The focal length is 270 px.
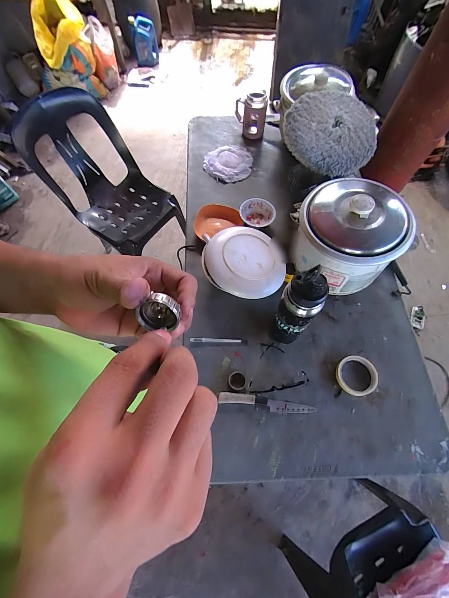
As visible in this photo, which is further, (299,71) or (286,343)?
(299,71)

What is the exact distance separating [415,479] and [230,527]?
86.8cm

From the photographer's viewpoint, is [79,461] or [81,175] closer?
[79,461]

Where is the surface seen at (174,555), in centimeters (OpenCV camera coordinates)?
(-19.8, 102.7, 106.8)

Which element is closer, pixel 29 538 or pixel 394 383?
pixel 29 538

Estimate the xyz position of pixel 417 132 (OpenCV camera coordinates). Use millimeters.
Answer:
(547, -472, 758)

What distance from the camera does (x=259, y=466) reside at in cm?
57.3

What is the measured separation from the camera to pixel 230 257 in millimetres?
700

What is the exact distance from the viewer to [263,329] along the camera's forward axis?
0.708 metres

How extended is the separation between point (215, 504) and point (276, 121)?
5.200ft

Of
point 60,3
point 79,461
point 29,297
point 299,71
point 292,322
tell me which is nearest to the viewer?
point 79,461

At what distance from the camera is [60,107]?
1.018 m

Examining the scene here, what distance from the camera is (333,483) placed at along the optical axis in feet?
3.986

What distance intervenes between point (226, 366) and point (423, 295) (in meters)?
1.506

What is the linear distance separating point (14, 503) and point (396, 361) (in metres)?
0.767

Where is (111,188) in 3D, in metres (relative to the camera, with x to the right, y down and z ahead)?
(-0.559, -0.544, 1.318)

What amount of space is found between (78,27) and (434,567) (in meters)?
3.378

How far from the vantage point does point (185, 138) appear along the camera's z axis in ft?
6.974

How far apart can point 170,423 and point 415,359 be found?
76.9 cm

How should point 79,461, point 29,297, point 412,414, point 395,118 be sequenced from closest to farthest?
1. point 79,461
2. point 29,297
3. point 412,414
4. point 395,118

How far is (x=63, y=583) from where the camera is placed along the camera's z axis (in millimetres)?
123

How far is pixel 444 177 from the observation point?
207.8cm

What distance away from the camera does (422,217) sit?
1873 millimetres
